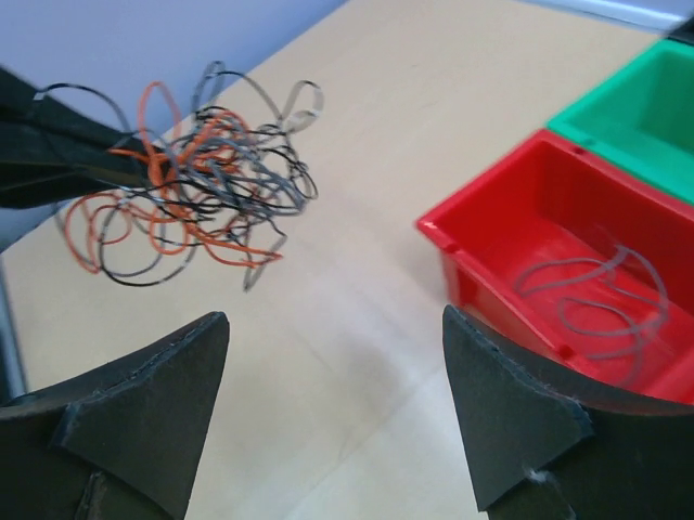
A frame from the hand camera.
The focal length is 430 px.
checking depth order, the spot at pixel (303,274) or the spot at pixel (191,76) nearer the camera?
the spot at pixel (303,274)

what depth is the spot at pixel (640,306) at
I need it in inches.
about 11.5 inches

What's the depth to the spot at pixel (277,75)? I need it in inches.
about 23.4 inches

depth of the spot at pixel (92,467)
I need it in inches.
about 2.8 inches

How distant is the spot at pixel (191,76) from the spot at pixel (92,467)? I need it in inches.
about 26.2 inches

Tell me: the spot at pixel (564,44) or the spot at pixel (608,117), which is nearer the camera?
the spot at pixel (608,117)

